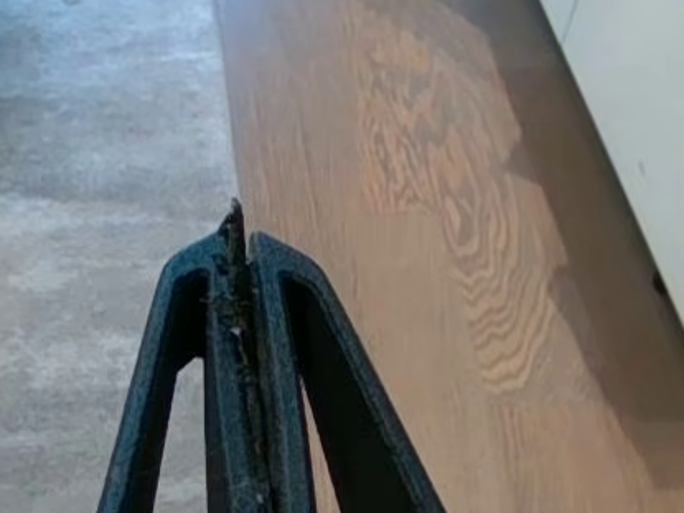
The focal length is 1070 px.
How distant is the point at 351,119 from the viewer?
5.325 feet

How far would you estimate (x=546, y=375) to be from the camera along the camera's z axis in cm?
135.2

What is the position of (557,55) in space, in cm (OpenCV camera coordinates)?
(32.0, -30.7, 177.4)

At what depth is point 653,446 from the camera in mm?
1305

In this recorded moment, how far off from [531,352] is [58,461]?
0.593m

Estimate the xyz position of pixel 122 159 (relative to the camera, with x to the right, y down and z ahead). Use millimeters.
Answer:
(-318, -137, 1511)

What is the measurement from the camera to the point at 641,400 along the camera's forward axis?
1.347 m

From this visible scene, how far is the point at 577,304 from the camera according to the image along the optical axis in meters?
1.435

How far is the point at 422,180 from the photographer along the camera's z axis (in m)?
1.555

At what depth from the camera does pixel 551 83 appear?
172.9 centimetres

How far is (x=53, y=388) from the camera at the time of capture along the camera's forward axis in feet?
4.078

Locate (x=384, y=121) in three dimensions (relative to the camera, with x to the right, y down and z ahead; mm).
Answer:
(51, -194, 1625)

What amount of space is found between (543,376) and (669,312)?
0.206m

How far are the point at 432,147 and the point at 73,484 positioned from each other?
733mm

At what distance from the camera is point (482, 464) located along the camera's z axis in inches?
49.48
